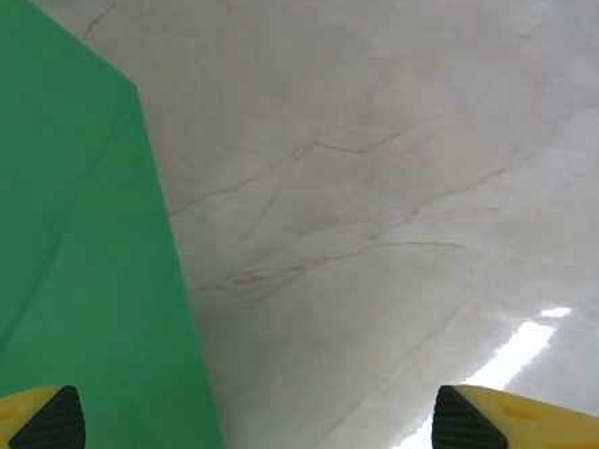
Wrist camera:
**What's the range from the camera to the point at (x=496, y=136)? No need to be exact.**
7 in

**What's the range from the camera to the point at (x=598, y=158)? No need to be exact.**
7 in

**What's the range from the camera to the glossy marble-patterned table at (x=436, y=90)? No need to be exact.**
7 in

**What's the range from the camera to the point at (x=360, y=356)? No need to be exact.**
7 in

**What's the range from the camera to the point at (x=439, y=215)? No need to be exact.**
7 in

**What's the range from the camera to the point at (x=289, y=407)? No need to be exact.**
6 in

